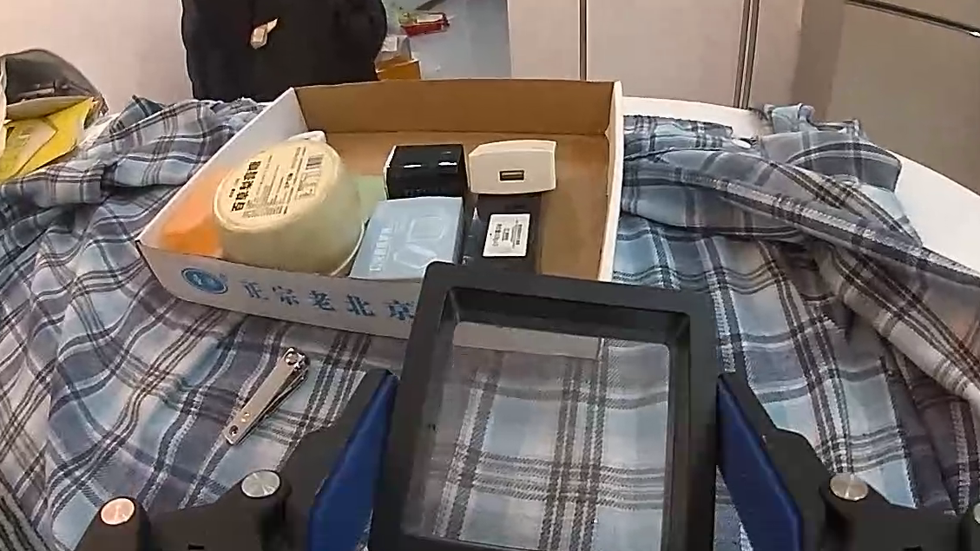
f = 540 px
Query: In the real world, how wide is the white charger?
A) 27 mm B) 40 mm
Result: A
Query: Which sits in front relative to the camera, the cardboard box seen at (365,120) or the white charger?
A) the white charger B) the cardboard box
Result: A
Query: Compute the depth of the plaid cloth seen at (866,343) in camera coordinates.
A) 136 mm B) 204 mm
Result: B
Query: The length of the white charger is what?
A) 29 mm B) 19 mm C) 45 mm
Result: C
